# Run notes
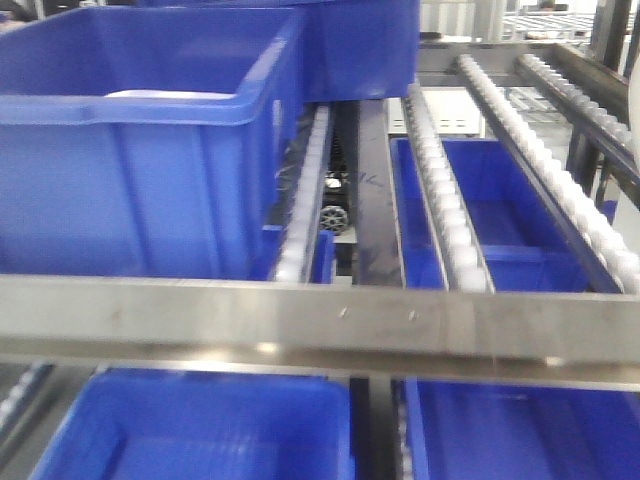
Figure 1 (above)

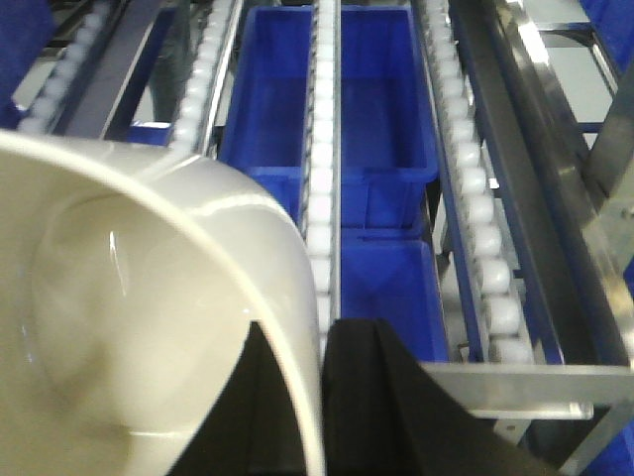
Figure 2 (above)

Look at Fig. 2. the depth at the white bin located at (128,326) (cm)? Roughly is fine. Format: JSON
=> {"value_cm": 17}
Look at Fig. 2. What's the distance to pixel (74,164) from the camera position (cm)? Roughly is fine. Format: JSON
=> {"value_cm": 8}
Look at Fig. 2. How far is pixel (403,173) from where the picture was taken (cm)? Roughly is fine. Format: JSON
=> {"value_cm": 76}
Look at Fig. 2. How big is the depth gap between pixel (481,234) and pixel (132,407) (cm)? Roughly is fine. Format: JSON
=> {"value_cm": 27}
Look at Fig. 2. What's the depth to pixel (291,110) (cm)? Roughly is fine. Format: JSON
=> {"value_cm": 106}
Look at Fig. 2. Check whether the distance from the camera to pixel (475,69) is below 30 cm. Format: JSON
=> {"value": false}
